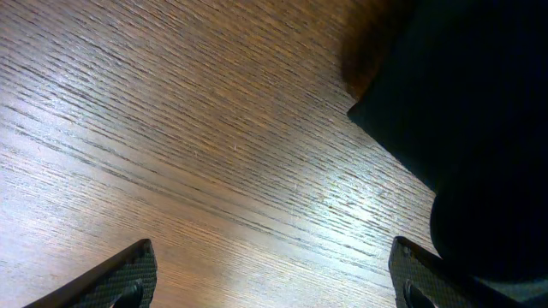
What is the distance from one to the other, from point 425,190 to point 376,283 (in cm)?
7.3

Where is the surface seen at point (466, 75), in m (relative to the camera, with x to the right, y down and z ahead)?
(0.052, -0.022, 0.075)

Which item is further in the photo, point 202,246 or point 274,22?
point 202,246

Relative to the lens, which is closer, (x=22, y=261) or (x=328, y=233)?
(x=328, y=233)

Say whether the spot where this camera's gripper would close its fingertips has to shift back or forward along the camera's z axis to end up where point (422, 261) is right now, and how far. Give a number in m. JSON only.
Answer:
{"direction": "back", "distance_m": 0.020}

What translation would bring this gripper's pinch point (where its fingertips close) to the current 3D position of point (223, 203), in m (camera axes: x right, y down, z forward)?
(-0.023, -0.011, 0.034)

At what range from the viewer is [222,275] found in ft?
0.541

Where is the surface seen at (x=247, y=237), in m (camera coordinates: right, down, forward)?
(-0.014, 0.042, 0.142)

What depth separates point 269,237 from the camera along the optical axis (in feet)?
0.463

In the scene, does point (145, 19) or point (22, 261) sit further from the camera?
point (22, 261)

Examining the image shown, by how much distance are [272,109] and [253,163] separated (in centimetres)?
2.6

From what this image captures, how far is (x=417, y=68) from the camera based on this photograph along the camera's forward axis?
0.251 ft

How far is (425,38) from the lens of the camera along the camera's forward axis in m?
0.073

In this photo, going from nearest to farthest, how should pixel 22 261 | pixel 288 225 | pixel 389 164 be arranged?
pixel 389 164
pixel 288 225
pixel 22 261

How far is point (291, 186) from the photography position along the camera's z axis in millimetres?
120

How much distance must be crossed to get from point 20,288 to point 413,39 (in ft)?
0.911

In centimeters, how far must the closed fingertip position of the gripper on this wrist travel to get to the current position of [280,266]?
6.7

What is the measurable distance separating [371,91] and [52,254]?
199 mm

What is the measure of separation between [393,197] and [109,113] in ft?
0.393

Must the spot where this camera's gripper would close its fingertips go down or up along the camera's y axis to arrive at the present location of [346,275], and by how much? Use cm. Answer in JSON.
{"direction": "down", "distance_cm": 3.5}

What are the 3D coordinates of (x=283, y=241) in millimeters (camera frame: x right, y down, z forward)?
(5, 45, 142)

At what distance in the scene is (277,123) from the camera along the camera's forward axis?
0.335 ft

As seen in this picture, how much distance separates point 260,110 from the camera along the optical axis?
0.100m

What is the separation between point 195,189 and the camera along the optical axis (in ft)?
0.411

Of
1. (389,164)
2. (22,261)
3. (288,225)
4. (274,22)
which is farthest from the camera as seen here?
(22,261)

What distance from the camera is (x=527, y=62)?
0.071 metres

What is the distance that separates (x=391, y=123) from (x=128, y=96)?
0.091 metres
